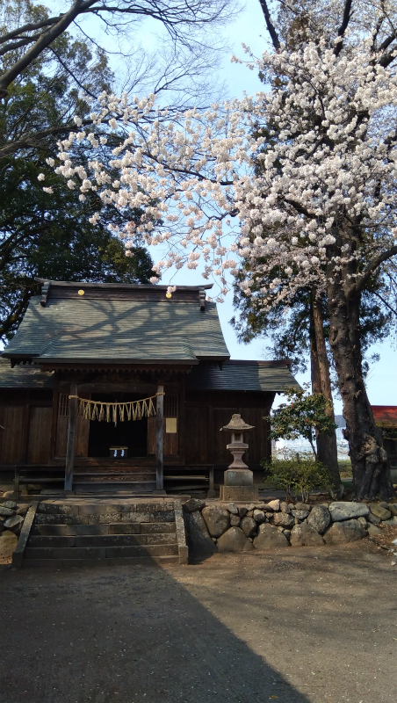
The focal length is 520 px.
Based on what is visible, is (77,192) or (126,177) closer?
(126,177)

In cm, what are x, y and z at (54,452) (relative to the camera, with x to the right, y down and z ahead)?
(-355, 251, 1296)

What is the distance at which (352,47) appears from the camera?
12.7 m

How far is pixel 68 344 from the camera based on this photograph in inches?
503

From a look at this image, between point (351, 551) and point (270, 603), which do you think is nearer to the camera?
point (270, 603)

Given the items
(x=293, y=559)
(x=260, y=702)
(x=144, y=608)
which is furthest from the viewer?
(x=293, y=559)

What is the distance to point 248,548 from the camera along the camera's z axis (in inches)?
396

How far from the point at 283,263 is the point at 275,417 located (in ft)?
12.1

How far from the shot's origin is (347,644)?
5711 millimetres

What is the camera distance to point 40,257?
19.6 meters

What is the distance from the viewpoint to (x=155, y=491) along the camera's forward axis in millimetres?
11867

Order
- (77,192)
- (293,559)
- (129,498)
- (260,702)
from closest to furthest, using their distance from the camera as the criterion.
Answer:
(260,702)
(293,559)
(129,498)
(77,192)

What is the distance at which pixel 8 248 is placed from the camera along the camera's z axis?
20.6 m

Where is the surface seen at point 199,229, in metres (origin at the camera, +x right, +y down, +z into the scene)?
(0.03, -2.50, 10.75)

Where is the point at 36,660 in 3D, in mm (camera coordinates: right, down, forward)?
(-1594, 3037, 5156)

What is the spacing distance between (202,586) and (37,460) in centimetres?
762

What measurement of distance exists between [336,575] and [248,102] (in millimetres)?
9806

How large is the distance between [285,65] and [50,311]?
350 inches

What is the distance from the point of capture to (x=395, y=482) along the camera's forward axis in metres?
19.8

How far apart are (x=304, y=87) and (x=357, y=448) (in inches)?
318

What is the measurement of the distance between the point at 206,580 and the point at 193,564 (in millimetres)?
1003

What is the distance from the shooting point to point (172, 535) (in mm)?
9523

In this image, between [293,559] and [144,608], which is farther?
[293,559]
